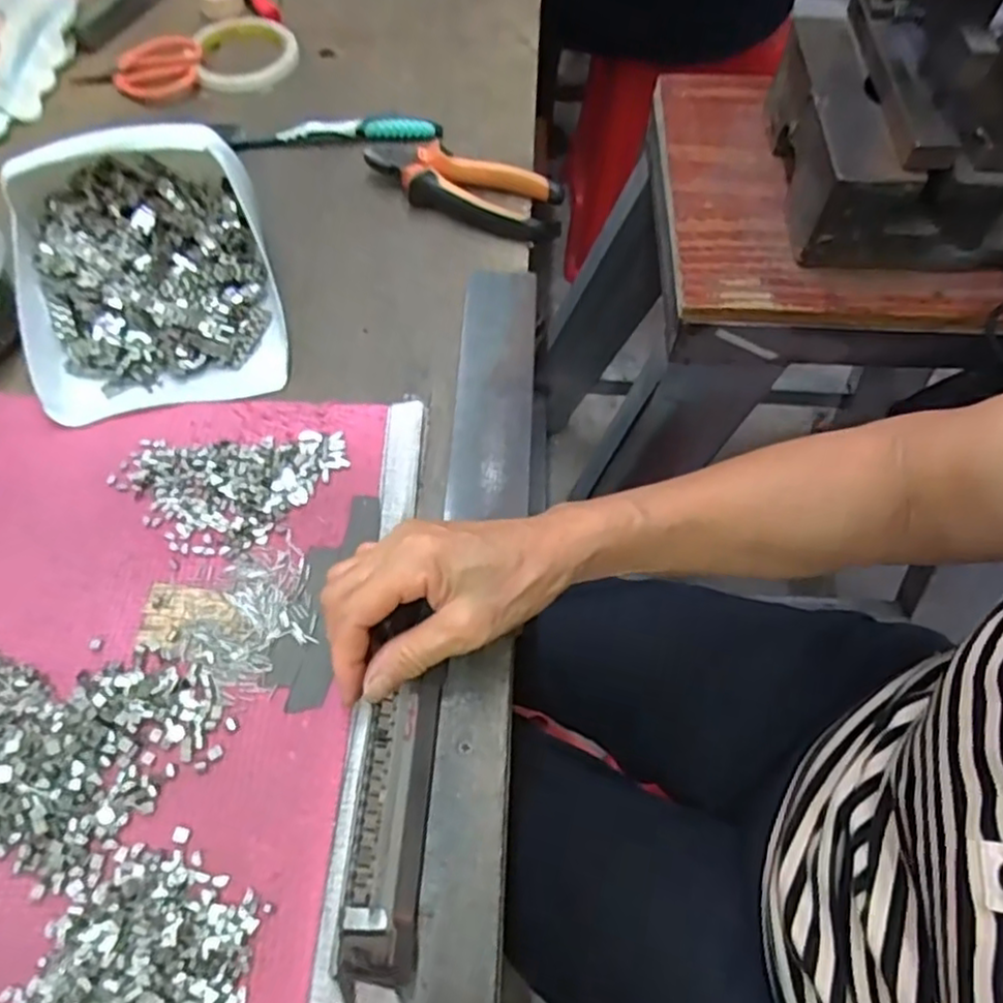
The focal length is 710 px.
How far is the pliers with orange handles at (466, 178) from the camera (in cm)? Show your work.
Edge pixels: (364, 160), (558, 221)
True span ~ 15.6 cm
Span in the image = sqrt((558 - 364)**2 + (221 - 160)**2) = 203 px
Depth = focal length * true span / span in the image = 710 * 15.6 / 203 = 54.6 cm
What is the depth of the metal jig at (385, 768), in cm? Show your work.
Edge pixels: (412, 603), (373, 982)
True span ~ 17.7 cm
Span in the image = sqrt((412 - 373)**2 + (982 - 603)**2) = 381 px
Depth = focal length * true span / span in the image = 710 * 17.7 / 381 = 33.0 cm
